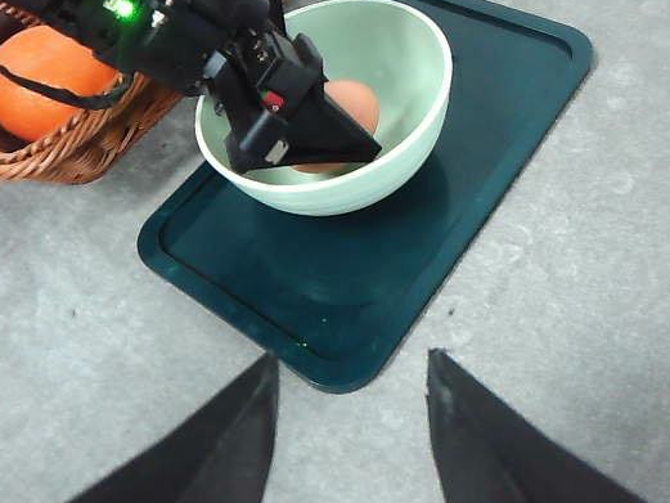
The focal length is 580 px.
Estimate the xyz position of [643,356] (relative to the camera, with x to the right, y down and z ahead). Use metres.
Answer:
(0.140, 0.048, 0.264)

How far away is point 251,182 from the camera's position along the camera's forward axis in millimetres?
267

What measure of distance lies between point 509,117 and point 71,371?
28.0 cm

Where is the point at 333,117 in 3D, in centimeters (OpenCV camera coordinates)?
(-0.1, -6.2, 26.6)

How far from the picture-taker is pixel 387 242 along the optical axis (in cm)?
31.2

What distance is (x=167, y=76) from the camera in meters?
0.243

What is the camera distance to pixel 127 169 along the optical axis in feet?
1.229

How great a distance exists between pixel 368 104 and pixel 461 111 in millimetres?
70

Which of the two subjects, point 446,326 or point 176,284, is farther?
point 176,284

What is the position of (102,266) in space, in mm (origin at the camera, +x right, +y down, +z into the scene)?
(-134, 9, 340)

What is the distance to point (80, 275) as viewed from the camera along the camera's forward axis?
1.114 ft

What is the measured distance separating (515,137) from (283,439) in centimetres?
20.7

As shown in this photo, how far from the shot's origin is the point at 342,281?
1.000 feet

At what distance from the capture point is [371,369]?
275 millimetres

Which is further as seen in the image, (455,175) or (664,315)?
(455,175)

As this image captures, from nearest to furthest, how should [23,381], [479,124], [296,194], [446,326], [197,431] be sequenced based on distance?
[197,431] < [296,194] < [446,326] < [23,381] < [479,124]

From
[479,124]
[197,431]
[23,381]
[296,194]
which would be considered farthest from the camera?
[479,124]

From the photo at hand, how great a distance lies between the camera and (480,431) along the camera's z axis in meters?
0.089

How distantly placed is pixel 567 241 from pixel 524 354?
67 millimetres

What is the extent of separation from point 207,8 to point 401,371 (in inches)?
7.10

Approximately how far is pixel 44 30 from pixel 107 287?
0.156m

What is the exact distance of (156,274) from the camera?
327 mm
